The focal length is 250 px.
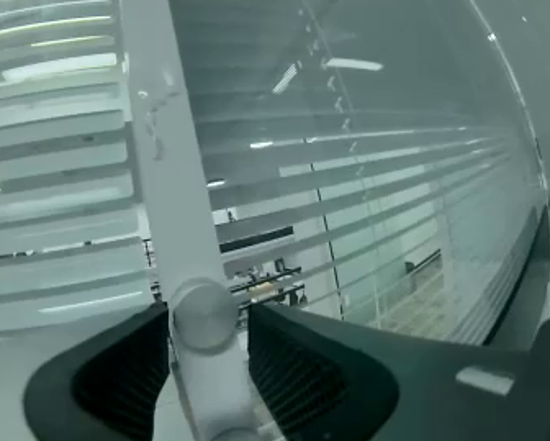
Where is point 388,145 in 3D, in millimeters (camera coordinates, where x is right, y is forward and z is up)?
(118, 247, 73)

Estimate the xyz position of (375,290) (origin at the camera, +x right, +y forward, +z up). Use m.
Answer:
(0.086, 0.214, -0.060)

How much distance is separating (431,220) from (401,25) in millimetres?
300

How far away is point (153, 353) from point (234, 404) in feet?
0.221

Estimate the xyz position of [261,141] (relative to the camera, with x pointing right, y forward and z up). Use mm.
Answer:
(-8, 171, 55)

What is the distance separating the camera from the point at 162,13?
0.373 feet

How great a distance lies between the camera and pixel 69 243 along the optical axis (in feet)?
0.365

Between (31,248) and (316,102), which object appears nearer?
(31,248)

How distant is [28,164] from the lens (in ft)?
0.315

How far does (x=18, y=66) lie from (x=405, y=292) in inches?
14.19

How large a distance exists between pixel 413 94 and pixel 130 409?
1.272 feet

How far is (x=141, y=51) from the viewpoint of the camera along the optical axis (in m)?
0.106

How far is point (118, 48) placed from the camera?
0.116m

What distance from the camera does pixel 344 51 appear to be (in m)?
0.234

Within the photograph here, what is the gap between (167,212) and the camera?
108 mm

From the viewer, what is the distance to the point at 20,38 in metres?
0.079

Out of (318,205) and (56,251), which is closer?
(56,251)

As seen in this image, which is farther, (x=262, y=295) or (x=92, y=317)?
(x=262, y=295)

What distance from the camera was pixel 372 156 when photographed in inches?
9.08

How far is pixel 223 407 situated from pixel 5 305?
13.9cm

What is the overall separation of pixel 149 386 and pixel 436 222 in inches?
12.16
